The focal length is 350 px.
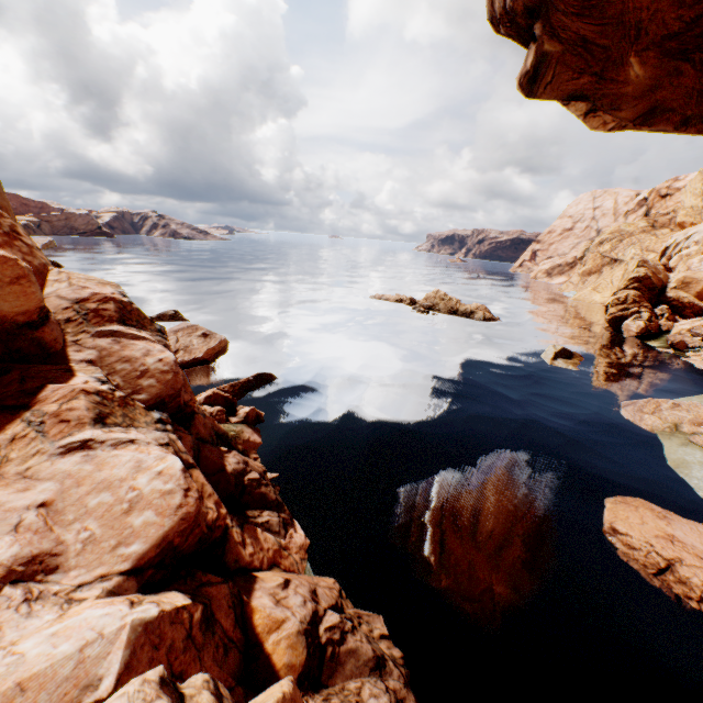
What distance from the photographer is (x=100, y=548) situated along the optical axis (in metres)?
5.02

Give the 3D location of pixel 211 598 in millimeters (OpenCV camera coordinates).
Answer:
(-2154, 3793, 5406)

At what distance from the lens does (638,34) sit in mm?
15727

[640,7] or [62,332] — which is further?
[640,7]

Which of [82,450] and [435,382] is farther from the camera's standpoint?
[435,382]

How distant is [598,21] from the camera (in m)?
15.8

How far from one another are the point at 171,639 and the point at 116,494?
7.39 ft

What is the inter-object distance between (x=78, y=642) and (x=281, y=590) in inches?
155

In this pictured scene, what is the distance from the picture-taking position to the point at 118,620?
4086mm

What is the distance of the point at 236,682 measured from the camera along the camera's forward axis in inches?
200

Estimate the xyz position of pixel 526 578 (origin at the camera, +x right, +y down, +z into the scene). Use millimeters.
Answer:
(4852, 6282, 9734)

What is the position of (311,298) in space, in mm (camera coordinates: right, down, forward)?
(-5258, -6986, 46094)

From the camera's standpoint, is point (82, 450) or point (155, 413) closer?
point (82, 450)

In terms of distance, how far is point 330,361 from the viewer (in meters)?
24.4

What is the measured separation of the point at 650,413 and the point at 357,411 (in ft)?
53.9

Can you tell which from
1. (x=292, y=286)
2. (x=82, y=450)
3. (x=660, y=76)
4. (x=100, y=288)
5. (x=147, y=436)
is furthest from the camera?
(x=292, y=286)

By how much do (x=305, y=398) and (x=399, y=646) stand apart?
1234 centimetres

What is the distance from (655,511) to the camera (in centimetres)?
1229

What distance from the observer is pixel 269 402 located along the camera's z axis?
18.2 meters

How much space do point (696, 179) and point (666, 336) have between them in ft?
155

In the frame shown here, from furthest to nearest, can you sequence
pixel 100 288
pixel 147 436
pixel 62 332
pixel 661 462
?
pixel 661 462
pixel 100 288
pixel 62 332
pixel 147 436

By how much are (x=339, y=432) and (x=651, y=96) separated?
75.7 feet

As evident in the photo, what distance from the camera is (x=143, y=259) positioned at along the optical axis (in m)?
70.4
